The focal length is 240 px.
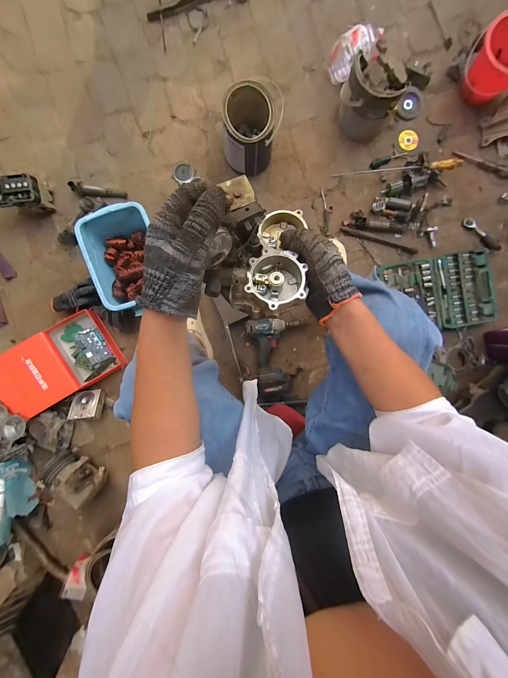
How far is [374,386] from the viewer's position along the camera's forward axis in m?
0.329

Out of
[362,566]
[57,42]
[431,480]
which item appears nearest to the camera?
[362,566]

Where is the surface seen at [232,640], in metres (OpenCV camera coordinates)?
(-0.015, 0.212, 0.169)

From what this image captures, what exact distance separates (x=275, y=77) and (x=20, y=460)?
4.841 feet

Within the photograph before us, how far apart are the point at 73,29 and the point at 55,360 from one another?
1.019 m

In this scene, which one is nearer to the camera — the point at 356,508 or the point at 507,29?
the point at 356,508

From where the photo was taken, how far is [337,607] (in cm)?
20.0

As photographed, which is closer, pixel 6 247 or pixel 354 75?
pixel 354 75

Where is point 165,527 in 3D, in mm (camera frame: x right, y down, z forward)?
(-89, 190, 243)

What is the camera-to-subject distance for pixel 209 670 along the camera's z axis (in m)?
0.156

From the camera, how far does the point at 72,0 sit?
0.735 m

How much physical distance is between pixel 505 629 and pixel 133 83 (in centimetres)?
127.0

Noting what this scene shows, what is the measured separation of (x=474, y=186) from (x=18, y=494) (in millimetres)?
1724

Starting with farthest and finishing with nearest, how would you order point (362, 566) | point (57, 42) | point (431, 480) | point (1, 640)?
point (57, 42) → point (1, 640) → point (431, 480) → point (362, 566)

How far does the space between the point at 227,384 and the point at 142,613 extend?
0.637 m

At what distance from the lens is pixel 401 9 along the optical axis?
745 mm

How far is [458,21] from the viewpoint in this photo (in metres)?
0.746

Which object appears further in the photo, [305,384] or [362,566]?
[305,384]

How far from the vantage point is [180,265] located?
223mm

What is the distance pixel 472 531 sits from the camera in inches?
7.40

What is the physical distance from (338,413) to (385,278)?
1.797 ft

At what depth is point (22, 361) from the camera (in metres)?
0.726

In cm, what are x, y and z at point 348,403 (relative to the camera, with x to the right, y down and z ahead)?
(16.4, 11.3, 41.9)
